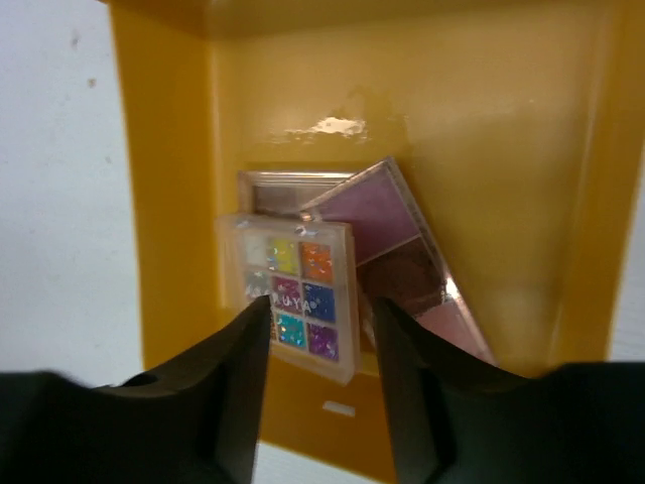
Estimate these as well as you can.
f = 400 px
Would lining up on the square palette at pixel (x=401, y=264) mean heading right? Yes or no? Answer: Yes
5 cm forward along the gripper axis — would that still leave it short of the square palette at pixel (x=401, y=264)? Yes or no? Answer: No
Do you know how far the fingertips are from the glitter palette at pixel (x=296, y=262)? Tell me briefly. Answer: approx 3.2 cm
